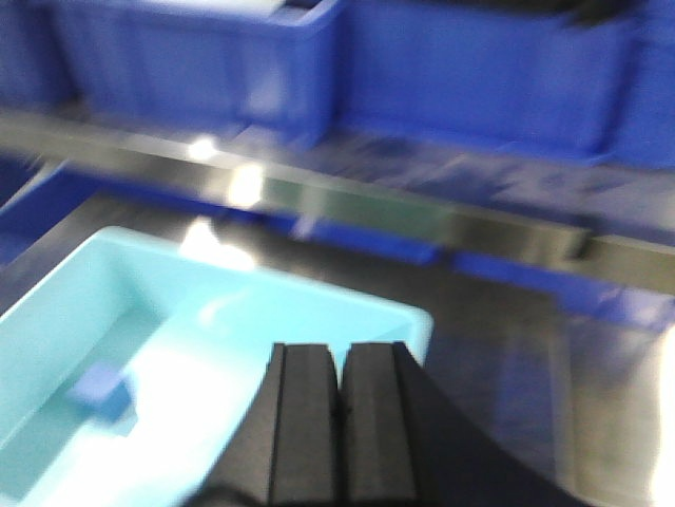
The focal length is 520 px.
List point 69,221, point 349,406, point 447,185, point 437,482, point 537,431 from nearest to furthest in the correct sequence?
point 437,482, point 349,406, point 537,431, point 447,185, point 69,221

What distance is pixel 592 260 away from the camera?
51.1 cm

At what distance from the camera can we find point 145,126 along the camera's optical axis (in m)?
0.681

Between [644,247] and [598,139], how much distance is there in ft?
0.577

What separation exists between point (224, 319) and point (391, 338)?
0.167 m

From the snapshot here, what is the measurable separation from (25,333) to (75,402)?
3.03 inches

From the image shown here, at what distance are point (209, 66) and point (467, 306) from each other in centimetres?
41.4

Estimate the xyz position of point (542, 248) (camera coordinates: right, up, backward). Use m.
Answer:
(0.203, -0.013, -0.519)

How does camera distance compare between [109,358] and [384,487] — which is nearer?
[384,487]

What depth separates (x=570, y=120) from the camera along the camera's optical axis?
0.610 metres

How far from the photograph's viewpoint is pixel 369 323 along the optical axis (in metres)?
0.445

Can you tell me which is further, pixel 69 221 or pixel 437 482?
pixel 69 221

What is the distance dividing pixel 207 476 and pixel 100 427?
1.414ft

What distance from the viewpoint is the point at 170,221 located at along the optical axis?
715mm

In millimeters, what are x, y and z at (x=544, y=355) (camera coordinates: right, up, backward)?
(207, -119, -524)

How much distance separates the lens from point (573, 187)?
1.899 feet

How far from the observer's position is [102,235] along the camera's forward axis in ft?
1.612

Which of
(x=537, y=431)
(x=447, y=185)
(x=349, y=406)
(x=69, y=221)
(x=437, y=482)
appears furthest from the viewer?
(x=69, y=221)

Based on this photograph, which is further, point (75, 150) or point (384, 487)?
point (75, 150)

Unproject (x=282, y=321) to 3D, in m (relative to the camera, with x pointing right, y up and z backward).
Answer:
(-0.050, -0.078, -0.479)

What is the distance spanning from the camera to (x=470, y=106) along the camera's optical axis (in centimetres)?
63.5

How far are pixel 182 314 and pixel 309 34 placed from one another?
31.0cm

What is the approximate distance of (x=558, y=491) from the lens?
0.222ft
